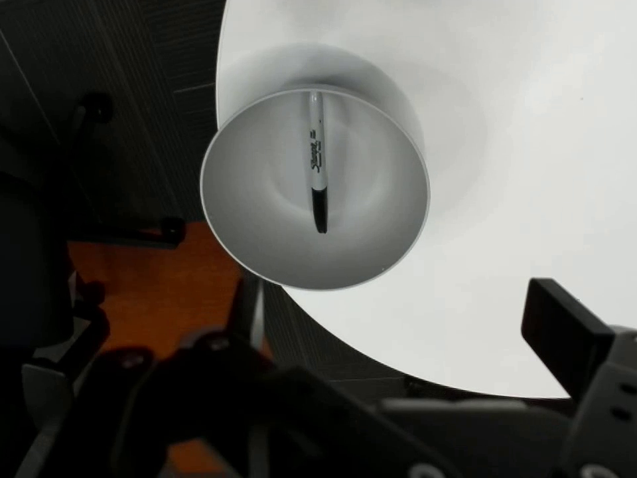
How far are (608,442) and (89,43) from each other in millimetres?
1208

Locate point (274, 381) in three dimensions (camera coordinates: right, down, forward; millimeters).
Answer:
(-9, 27, 93)

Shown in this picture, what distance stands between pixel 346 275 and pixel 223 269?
3.250 ft

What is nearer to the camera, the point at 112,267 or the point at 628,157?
the point at 628,157

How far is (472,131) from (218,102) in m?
0.206

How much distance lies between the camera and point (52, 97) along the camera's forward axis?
1.126m

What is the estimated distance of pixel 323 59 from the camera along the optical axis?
14.62 inches

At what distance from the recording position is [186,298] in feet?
4.685

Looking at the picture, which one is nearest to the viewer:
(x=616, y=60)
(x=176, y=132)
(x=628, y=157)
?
(x=616, y=60)

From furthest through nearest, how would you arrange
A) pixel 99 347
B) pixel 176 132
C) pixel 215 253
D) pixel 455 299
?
pixel 215 253, pixel 176 132, pixel 99 347, pixel 455 299

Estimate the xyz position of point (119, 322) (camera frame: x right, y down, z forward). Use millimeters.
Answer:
(-630, 266, 1518)

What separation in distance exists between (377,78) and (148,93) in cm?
87.2

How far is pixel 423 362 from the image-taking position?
0.536m

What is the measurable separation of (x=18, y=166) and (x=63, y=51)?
0.360 m

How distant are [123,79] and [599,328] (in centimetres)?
115.6

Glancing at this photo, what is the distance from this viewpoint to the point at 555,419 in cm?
9.4

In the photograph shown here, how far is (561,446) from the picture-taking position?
0.255 feet

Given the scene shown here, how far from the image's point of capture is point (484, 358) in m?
0.528

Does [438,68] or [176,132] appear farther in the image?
[176,132]

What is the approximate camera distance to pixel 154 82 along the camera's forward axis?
1.086 m

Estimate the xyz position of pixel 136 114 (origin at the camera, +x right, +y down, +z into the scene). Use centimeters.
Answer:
(-42.9, -29.3, 113.1)

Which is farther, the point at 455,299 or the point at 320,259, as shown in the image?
the point at 455,299

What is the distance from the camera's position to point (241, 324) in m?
0.125
